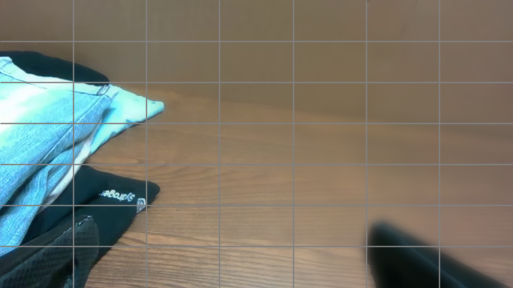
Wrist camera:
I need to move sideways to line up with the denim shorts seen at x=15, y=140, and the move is 9 inches to the left.
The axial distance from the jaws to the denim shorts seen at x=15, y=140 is 7 inches.
